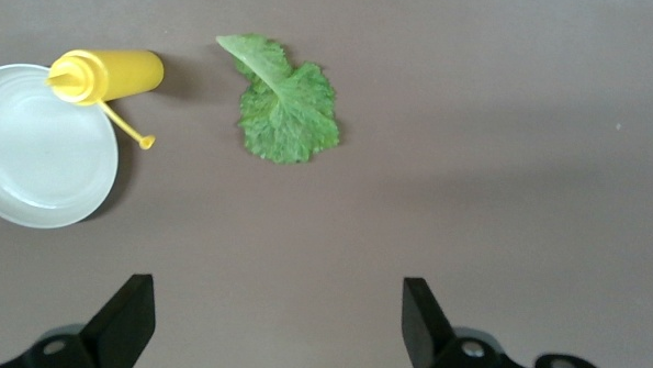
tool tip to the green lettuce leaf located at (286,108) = 32.7 cm
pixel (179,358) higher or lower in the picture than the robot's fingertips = lower
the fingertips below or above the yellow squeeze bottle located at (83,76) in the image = below
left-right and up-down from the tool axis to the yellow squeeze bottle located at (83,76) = left: 17.3 cm / up: 8.4 cm
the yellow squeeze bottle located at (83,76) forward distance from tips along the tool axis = 19.6 cm
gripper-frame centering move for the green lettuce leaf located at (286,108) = left: 1.2 cm / up: 5.0 cm
